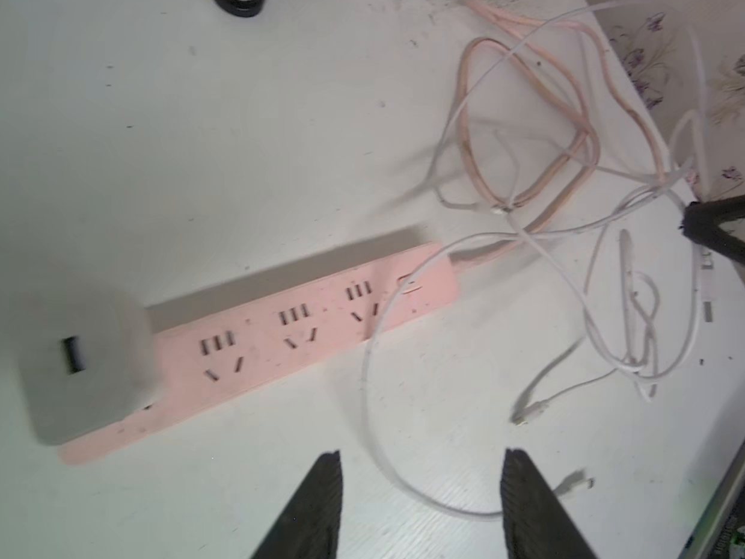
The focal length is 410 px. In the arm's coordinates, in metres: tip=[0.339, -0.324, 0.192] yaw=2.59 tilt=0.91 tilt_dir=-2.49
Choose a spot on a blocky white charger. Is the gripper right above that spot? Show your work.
Blocky white charger: pixel (83, 363)
Going straight down, the gripper lands at: (303, 430)
Error right in the picture: about -0.095 m
Error up in the picture: about 0.027 m
Picture right, in the arm's axes = (cos(yaw), sin(yaw)) = (cos(2.59), sin(2.59)) = (-0.852, 0.524)
Picture up, in the arm's axes = (-sin(yaw), cos(yaw)) = (-0.524, -0.852)
Move = error right * picture right + error up * picture up = -0.095 * (-0.852, 0.524) + 0.027 * (-0.524, -0.852) = (0.067, -0.073) m
Target = tip + move = (0.339, -0.324) + (0.067, -0.073) = (0.406, -0.397) m
Length of the move = sqrt(0.067^2 + (-0.073)^2) = 0.099 m
Lined up (within 0.02 m)? 0.099 >= 0.02, so no
